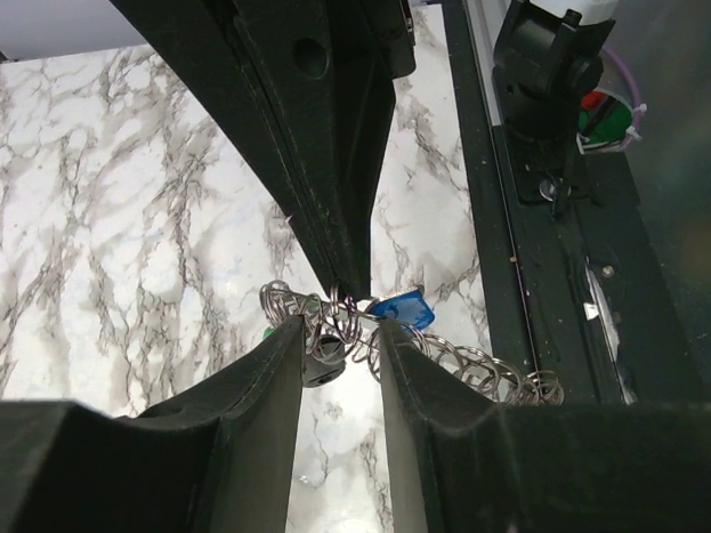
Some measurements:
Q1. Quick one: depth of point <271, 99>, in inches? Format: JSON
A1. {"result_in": 4.6}

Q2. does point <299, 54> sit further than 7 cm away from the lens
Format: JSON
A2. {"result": true}

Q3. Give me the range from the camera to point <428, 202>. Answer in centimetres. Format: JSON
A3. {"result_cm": 47.2}

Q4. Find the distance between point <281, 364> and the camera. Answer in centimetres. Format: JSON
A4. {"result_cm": 10.2}

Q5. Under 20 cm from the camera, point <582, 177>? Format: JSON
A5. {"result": false}

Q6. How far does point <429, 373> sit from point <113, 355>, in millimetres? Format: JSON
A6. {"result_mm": 438}

